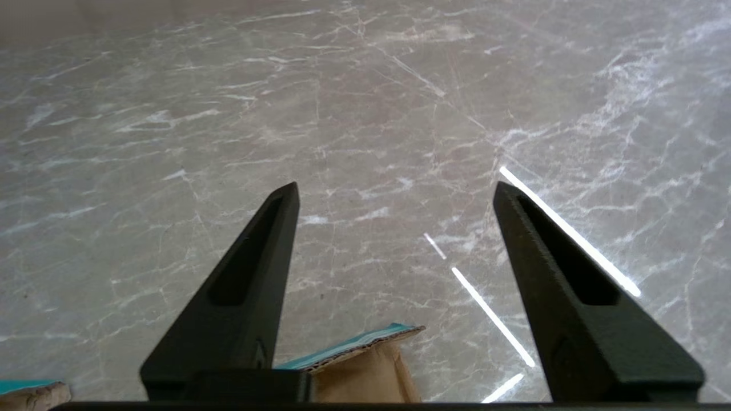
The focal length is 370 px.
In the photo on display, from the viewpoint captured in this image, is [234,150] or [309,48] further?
[309,48]

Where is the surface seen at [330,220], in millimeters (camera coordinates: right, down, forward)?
(-23, 6, 245)

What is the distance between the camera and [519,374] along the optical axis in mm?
189

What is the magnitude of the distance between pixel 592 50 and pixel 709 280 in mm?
253

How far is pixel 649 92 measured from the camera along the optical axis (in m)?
0.351

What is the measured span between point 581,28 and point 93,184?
1.555 ft

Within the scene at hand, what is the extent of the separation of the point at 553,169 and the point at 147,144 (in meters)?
0.311

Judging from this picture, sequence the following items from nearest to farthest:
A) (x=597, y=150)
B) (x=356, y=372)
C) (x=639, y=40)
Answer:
(x=356, y=372) → (x=597, y=150) → (x=639, y=40)

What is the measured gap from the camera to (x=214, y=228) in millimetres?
235

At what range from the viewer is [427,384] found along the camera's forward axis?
18.3 centimetres

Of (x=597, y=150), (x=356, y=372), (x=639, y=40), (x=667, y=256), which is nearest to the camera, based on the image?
(x=356, y=372)

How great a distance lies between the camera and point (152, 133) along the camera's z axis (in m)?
0.285

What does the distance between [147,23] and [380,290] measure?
362mm

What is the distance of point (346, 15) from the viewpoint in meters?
0.384

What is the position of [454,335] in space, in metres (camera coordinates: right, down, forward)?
(0.048, 0.067, 0.200)

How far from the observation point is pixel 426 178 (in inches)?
10.74

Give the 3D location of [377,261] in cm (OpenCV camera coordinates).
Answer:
(0.7, 3.1, 22.7)

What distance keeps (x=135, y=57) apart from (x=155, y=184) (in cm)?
16.6

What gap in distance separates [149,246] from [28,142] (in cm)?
14.7

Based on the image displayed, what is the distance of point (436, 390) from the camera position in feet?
0.595

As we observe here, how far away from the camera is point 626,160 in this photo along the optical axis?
30.1cm

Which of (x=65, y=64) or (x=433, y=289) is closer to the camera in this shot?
(x=433, y=289)

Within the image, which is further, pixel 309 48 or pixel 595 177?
pixel 309 48
